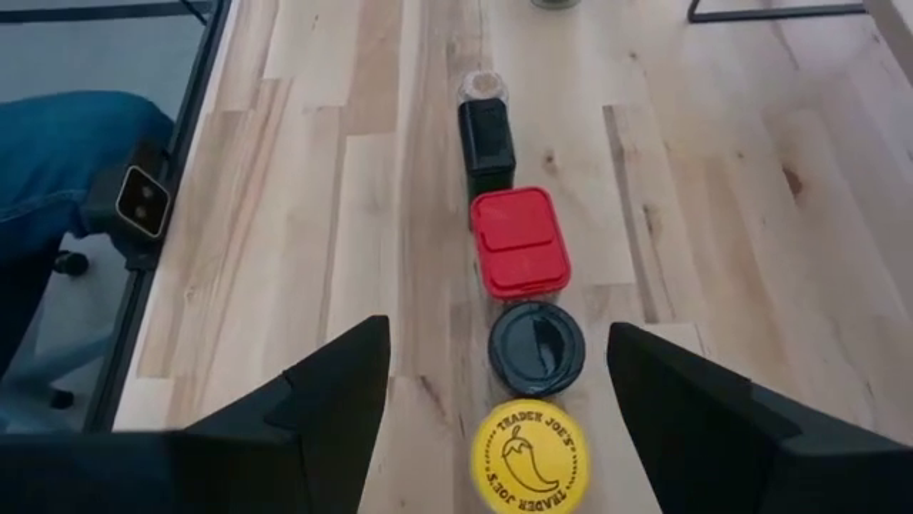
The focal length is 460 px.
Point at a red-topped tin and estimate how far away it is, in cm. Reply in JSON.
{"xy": [524, 263], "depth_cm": 25.2}
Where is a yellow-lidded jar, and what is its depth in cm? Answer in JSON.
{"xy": [531, 456], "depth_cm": 18.7}
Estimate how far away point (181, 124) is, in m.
0.419
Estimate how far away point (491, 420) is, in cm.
19.6
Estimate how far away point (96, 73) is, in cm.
148.9
